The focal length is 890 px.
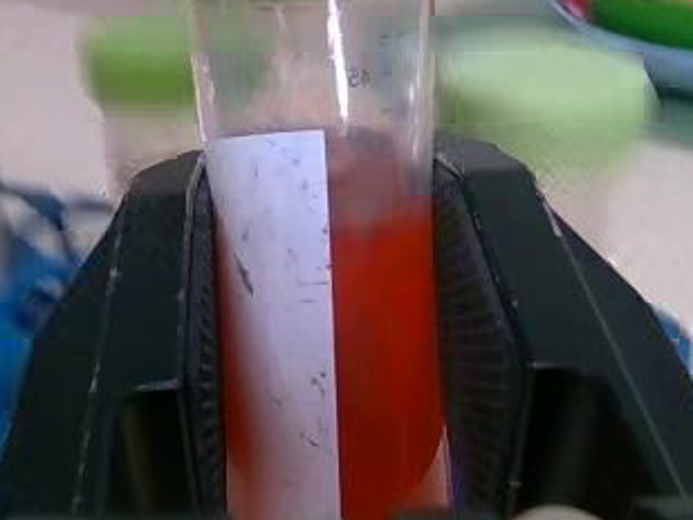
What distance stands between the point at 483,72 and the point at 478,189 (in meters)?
0.07

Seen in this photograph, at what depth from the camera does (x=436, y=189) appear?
0.09 m

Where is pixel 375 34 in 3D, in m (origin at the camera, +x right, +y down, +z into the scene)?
(0.003, -0.021, 0.081)

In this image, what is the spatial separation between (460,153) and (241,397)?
0.03 meters

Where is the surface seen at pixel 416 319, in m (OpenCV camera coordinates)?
(0.007, 0.006, 0.090)

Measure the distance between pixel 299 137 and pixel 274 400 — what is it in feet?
0.08

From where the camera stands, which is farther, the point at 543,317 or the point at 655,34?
the point at 655,34

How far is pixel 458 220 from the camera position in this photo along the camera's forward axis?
0.276 ft

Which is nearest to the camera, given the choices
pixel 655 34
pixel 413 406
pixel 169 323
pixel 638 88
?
pixel 169 323

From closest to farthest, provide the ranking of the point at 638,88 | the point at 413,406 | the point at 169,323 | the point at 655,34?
the point at 169,323 → the point at 413,406 → the point at 638,88 → the point at 655,34

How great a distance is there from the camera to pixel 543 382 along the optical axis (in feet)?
0.22

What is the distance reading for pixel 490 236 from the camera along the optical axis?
79 mm

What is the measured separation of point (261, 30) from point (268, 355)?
1.23 inches

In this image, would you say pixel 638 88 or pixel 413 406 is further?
pixel 638 88

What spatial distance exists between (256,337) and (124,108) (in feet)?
0.31

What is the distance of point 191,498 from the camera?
69 millimetres

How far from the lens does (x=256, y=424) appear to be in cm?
8.9

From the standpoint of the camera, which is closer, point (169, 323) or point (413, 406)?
point (169, 323)

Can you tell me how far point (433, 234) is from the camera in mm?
93

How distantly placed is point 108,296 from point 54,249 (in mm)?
192

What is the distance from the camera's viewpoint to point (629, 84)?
0.14m

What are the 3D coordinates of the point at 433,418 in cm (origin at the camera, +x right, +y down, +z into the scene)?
(0.9, 1.6, 9.4)

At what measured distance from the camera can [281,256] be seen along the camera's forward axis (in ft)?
0.28
